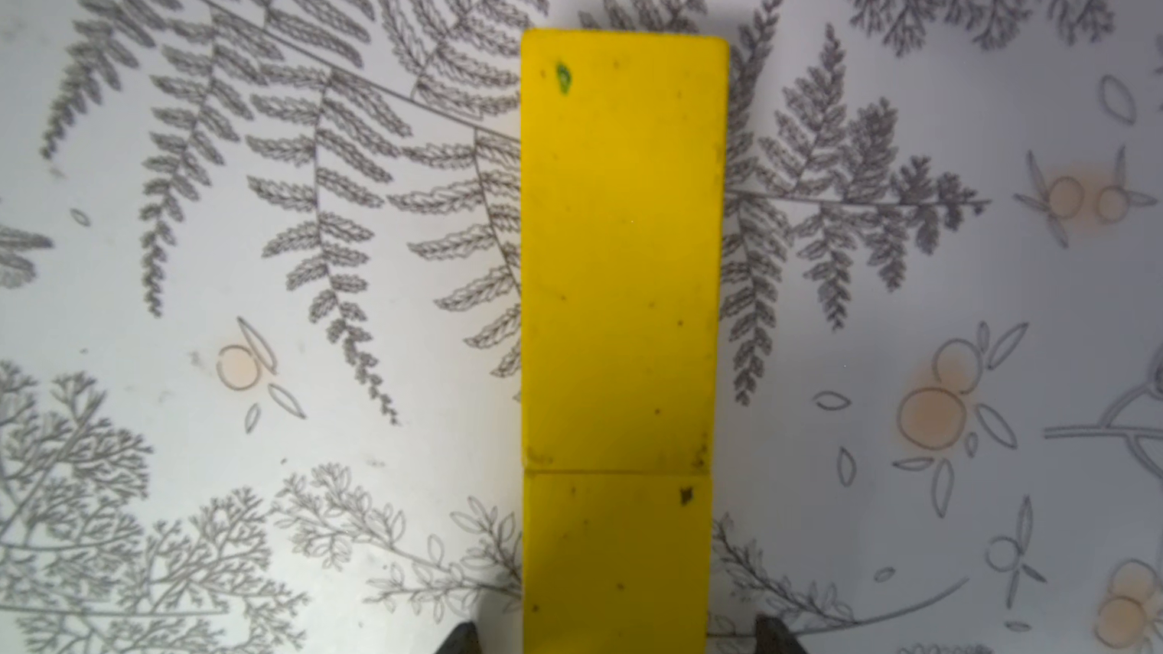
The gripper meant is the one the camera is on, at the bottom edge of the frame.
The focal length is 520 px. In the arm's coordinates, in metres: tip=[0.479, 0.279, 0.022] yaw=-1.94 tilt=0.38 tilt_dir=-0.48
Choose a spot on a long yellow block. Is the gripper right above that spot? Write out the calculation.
Long yellow block: at (623, 95)
Where the gripper would land: (615, 649)
Gap right in the picture ~ 0.000 m
Gap up in the picture ~ 0.088 m
Picture right, in the arm's axes = (cos(yaw), sin(yaw)) = (cos(-1.94), sin(-1.94)) = (-0.361, -0.933)
Picture up, in the arm's axes = (-sin(yaw), cos(yaw)) = (0.933, -0.361)
Move = gap right * picture right + gap up * picture up = 0.000 * (-0.361, -0.933) + 0.088 * (0.933, -0.361) = (0.082, -0.032) m
Goal = tip + move = (0.479, 0.279) + (0.082, -0.032) = (0.561, 0.247) m
Distance to move = sqrt(0.082**2 + (-0.032)**2) = 0.088 m
Lined up (within 0.02 m)? 0.088 >= 0.02, so no
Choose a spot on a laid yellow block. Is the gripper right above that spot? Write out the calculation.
Laid yellow block: at (617, 532)
Where the gripper would land: (615, 649)
Gap right in the picture ~ 0.000 m
Gap up in the picture ~ 0.025 m
Picture right, in the arm's axes = (cos(yaw), sin(yaw)) = (cos(-1.94), sin(-1.94)) = (-0.361, -0.933)
Picture up, in the arm's axes = (-sin(yaw), cos(yaw)) = (0.933, -0.361)
Move = gap right * picture right + gap up * picture up = 0.000 * (-0.361, -0.933) + 0.025 * (0.933, -0.361) = (0.023, -0.009) m
Goal = tip + move = (0.479, 0.279) + (0.023, -0.009) = (0.502, 0.270) m
Distance to move = sqrt(0.023**2 + (-0.009)**2) = 0.025 m
Lined up (within 0.02 m)? 0.025 >= 0.02, so no
